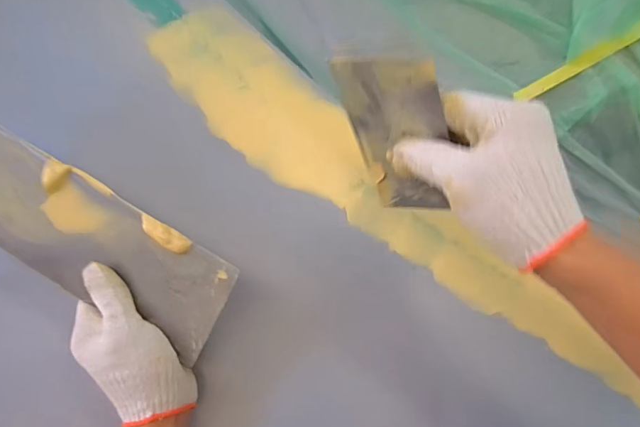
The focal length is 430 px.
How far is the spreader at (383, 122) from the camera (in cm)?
32.7
